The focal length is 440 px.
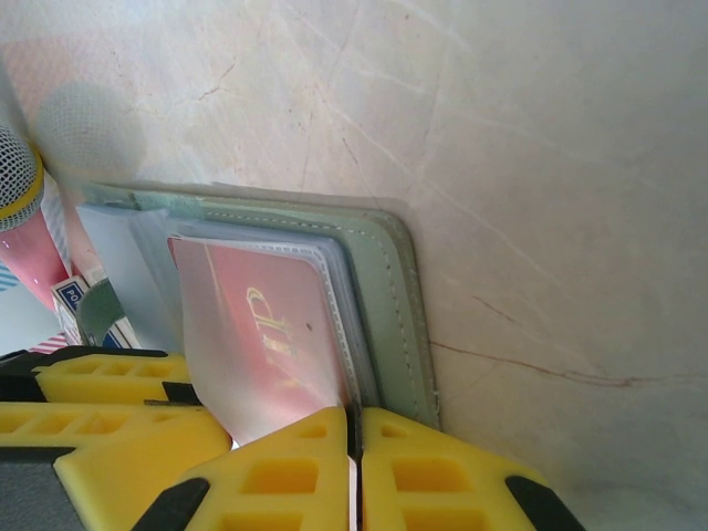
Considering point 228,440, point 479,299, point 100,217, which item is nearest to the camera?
point 479,299

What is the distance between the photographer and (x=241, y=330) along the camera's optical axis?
0.10 meters

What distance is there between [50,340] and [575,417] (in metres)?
0.69

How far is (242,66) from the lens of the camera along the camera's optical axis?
3.01 inches

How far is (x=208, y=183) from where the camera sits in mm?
105

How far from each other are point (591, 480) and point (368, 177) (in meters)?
0.06

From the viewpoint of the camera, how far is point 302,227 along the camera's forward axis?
8.3 cm

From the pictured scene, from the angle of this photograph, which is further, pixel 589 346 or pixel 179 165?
pixel 179 165

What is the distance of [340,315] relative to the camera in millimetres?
80

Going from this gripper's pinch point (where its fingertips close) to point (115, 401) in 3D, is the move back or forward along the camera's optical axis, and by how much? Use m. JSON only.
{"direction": "forward", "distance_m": 0.040}

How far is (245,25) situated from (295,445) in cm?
7.0

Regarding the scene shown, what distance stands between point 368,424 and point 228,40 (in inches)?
2.88

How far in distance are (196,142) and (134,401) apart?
0.08 meters

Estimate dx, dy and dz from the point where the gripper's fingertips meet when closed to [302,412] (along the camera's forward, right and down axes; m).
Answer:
(0.006, -0.012, -0.002)

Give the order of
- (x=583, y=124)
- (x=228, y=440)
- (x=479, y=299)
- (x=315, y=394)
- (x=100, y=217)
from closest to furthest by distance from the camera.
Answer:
(x=583, y=124) → (x=479, y=299) → (x=315, y=394) → (x=228, y=440) → (x=100, y=217)

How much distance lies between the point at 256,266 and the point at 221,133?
0.095 ft

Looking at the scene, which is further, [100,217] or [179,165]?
[100,217]

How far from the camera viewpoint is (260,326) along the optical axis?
0.10 m

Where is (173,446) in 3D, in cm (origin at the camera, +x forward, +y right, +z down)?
(11.2, -4.6, 4.7)

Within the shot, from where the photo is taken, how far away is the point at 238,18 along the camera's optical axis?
0.235ft

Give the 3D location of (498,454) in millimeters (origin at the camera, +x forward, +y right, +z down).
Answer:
(78, 27, 34)

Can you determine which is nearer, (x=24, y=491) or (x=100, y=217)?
(x=24, y=491)

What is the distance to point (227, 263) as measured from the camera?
95 millimetres

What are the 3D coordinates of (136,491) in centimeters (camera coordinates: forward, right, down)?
(10.5, -5.2, 5.5)

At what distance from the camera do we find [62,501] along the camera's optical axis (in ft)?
0.32

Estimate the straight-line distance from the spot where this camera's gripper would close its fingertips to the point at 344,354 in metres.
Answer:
0.02

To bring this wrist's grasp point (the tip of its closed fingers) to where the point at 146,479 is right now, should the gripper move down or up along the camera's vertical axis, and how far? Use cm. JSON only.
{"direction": "down", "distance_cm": 1.8}
